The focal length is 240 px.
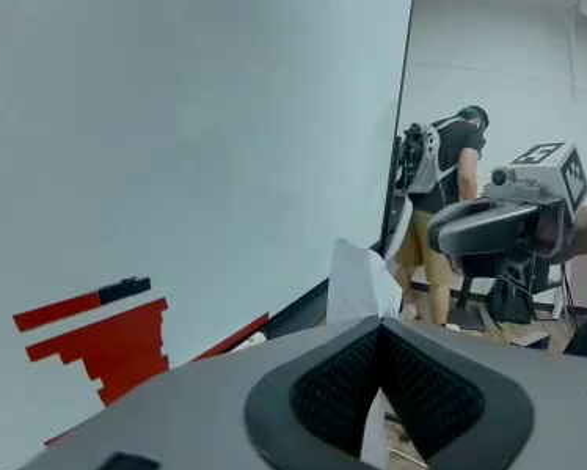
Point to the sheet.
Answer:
[358, 275]

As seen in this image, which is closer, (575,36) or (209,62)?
(209,62)

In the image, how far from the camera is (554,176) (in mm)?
122

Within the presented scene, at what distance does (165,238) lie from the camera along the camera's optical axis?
18.9 centimetres

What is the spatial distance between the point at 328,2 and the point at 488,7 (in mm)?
2585

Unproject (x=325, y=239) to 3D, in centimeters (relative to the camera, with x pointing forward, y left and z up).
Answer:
(40.2, -5.2, -0.8)

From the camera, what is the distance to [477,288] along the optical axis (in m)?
1.72

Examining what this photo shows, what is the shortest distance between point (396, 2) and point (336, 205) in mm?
523

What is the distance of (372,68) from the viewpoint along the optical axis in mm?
383

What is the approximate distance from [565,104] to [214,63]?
8.590ft

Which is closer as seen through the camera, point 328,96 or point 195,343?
point 195,343

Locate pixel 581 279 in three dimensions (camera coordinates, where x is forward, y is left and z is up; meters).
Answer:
(1.150, -2.508, -0.543)

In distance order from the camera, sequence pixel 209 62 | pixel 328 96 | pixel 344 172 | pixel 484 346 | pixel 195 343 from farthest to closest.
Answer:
1. pixel 344 172
2. pixel 328 96
3. pixel 195 343
4. pixel 209 62
5. pixel 484 346

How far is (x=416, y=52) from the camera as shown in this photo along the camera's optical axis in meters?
1.61

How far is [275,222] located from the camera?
29.1 centimetres

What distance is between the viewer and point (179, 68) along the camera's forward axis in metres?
0.15

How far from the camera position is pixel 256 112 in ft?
0.73

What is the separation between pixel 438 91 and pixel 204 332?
2.32 meters
